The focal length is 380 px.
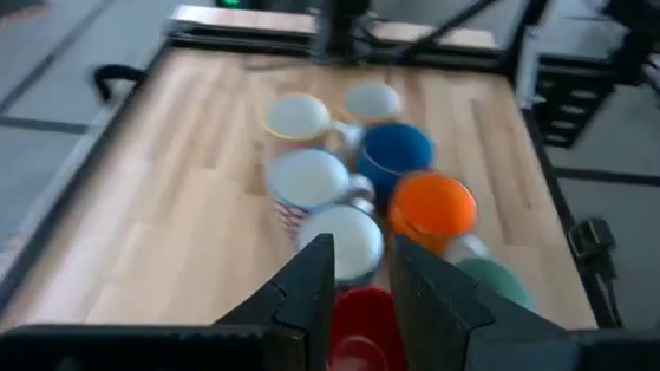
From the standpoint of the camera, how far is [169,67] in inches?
30.81

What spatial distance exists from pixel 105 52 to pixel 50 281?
2372 millimetres

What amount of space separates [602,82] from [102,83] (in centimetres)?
101.6

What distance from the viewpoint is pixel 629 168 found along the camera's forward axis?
6.291 feet

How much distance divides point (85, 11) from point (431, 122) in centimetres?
299.2

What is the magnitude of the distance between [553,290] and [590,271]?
6.1 cm

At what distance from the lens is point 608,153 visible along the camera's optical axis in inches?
78.08

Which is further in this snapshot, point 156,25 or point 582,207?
point 156,25

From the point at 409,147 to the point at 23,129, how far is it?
7.191 ft

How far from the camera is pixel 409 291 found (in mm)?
85

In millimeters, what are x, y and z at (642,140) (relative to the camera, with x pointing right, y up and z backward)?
(1717, 249, -2067)

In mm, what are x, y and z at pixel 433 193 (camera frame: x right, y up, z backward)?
(112, -8, -412)

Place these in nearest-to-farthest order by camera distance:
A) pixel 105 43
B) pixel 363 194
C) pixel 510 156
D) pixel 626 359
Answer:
1. pixel 626 359
2. pixel 363 194
3. pixel 510 156
4. pixel 105 43

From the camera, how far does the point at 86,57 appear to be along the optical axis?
234.5 centimetres

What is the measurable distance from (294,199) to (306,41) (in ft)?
1.835

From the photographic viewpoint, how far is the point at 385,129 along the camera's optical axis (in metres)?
0.472

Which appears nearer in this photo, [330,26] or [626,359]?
[626,359]

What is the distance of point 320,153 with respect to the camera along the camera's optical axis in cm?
43.8

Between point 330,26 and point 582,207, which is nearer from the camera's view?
point 330,26

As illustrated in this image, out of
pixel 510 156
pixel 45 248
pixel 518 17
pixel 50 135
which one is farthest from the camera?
pixel 50 135

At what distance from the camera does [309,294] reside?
0.227ft

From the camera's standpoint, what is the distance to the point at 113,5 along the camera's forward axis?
2777 mm

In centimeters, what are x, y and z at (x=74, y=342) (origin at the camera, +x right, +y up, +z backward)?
(-2.3, -1.4, -3.5)
